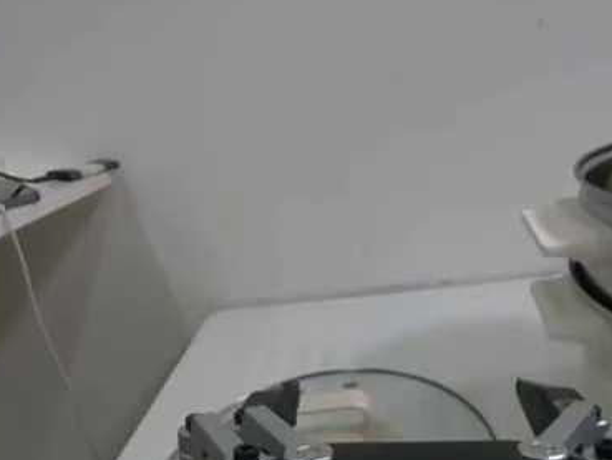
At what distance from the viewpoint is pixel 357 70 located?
67.8cm

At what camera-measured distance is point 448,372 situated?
543 mm

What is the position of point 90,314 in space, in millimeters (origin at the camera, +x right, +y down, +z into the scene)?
(-311, 125, 837)

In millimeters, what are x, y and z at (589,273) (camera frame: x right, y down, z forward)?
(191, 28, 346)

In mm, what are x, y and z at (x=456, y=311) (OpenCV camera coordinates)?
(189, 101, 663)

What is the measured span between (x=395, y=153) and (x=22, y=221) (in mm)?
421

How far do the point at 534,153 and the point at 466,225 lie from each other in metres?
0.125

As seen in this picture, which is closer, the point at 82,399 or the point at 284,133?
the point at 284,133

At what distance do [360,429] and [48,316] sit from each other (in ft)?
1.967

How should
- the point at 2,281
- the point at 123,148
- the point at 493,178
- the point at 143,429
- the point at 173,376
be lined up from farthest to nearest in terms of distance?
the point at 2,281
the point at 123,148
the point at 493,178
the point at 173,376
the point at 143,429

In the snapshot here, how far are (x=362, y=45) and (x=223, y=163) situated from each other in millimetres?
232

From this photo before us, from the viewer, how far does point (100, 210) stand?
2.573ft

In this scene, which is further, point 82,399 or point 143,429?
point 82,399

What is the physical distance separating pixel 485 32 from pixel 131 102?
44.5cm

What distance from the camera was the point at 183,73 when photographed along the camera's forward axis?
0.712m

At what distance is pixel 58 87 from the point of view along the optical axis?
74.2 centimetres

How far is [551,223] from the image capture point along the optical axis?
34.8cm

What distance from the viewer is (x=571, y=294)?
1.186 ft

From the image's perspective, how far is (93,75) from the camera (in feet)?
2.397

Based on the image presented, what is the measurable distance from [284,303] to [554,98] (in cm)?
44.7

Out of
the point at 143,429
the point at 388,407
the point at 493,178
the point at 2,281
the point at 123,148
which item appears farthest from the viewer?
the point at 2,281

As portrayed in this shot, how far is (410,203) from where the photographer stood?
0.718 meters
